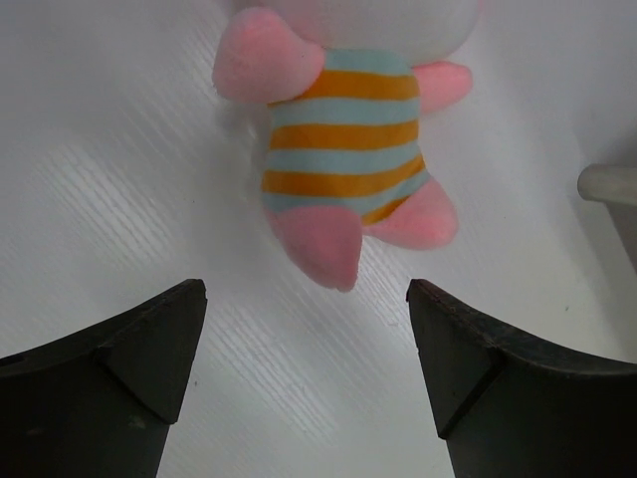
Find the difference in distance from the camera, the point at column 285, row 217 versus the point at column 422, row 345. In millimeters, please. Digits only. Answer: 22
Does the camera see the point at column 419, row 398 at a greater distance than the point at column 503, row 409? (yes/no) Answer: Yes
I need to know which is nearer the camera, the point at column 159, row 111 or the point at column 515, row 94. Answer: point at column 159, row 111
distance from camera to the point at column 318, row 457? In millimeters, please. Digits only. Answer: 267
Please estimate how far the point at column 515, row 94 lies from the point at column 159, row 111. In millimeters, please. Digits only. Answer: 206
I want to know how far the point at column 422, row 345 is from the point at column 503, row 409. In millimeters, please. Digits only. Answer: 59
